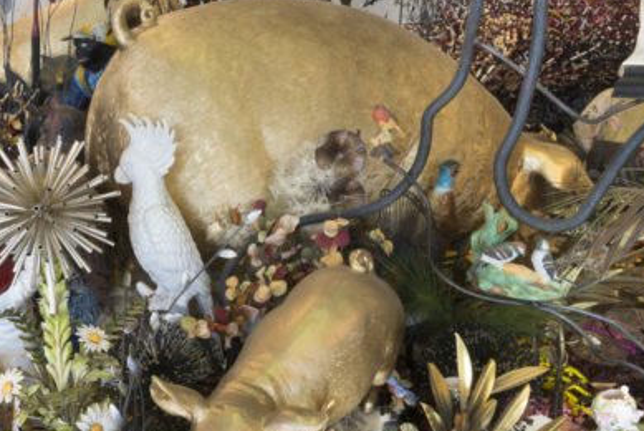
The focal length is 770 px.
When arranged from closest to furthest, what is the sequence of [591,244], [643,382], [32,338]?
[32,338]
[591,244]
[643,382]

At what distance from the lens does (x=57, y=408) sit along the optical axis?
0.86 m

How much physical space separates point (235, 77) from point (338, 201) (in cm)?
23

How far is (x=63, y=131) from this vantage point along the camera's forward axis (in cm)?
118

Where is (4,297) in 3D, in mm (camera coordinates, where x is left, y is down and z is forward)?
(440, 113, 1008)

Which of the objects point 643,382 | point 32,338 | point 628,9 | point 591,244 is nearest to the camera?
point 32,338

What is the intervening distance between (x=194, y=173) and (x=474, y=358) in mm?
488

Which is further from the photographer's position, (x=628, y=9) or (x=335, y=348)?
(x=628, y=9)

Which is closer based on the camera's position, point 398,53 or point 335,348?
point 335,348

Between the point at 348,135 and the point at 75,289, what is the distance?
1.46ft

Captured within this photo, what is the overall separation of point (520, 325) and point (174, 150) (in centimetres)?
55

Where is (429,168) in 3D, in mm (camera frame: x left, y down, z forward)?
(-157, -70, 1217)

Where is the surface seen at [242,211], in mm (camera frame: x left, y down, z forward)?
(117, -6, 1116)

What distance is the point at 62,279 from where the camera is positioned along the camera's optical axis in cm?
89

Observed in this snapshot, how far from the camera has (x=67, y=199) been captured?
2.95 feet

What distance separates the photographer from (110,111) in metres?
1.14

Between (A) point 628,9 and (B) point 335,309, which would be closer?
(B) point 335,309

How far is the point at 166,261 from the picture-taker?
1050 millimetres

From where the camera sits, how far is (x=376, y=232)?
3.74ft

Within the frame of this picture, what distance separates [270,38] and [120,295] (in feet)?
1.46

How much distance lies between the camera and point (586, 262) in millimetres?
1043

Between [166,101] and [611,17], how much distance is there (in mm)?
1142

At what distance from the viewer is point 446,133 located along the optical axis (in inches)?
48.1
